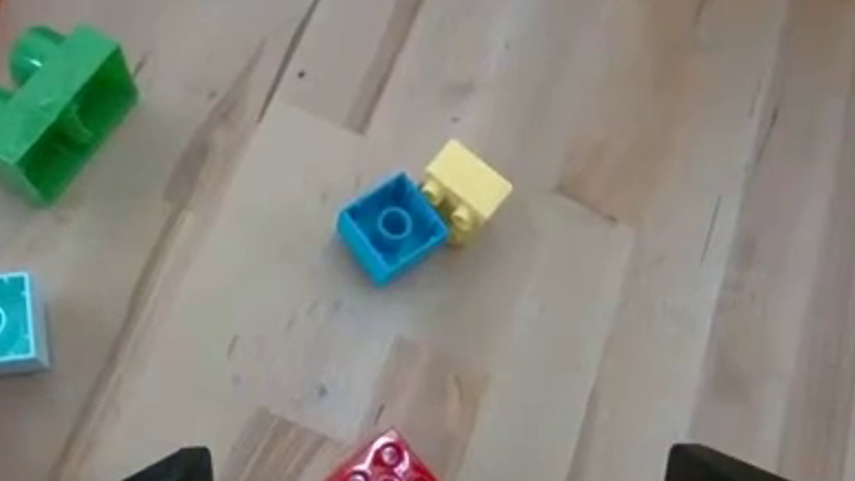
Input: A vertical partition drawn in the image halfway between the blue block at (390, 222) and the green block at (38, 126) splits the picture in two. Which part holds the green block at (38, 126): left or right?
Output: left
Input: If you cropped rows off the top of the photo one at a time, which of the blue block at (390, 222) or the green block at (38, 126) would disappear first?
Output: the green block
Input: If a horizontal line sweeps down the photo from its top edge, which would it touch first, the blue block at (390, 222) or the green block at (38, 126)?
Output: the green block
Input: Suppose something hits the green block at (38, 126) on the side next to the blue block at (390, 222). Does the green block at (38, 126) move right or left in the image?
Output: left
